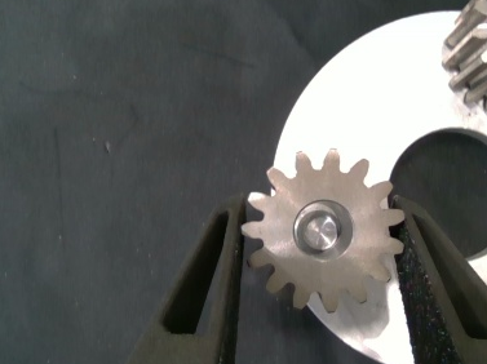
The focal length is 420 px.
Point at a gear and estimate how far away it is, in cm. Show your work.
Position in the image: (323, 231)
Edges: (295, 163), (349, 294)
Size in the image = sqrt((349 - 295)^2 + (294 - 163)^2) = 142 px
Actual size ≈ 3.7 cm
Distance from the camera = focal length * actual size / size in the image = 420 * 3.7 / 142 = 10.9 cm
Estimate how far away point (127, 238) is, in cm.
16.9
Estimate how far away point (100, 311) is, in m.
0.169
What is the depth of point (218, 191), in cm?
16.9
